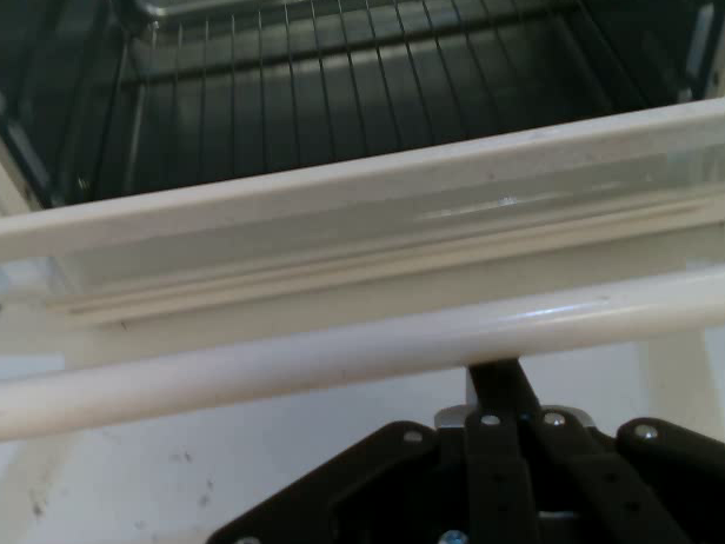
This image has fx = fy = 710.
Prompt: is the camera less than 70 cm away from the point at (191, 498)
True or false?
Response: true

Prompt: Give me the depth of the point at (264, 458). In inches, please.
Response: 15.8

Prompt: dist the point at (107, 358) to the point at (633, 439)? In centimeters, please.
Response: 39.1

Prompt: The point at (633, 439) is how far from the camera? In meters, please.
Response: 0.133

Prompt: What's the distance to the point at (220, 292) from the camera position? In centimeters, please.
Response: 45.1

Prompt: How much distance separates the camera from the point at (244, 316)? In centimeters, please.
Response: 46.8

